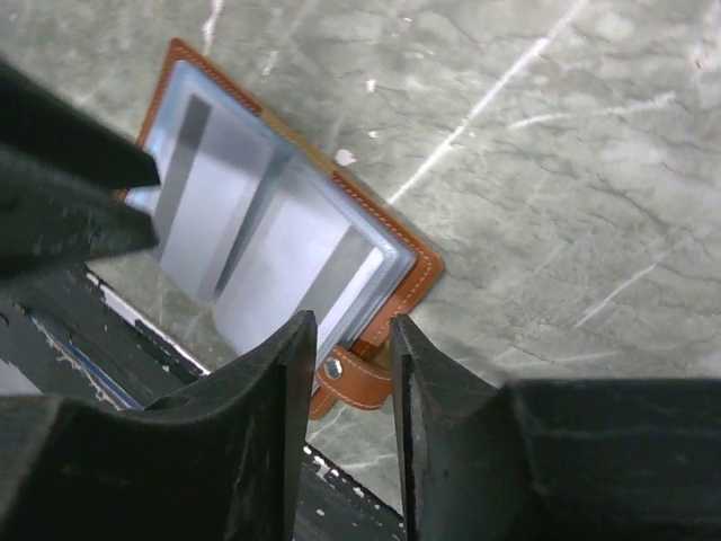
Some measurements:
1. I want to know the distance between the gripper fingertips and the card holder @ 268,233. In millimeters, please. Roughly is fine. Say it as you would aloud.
sixty-three millimetres
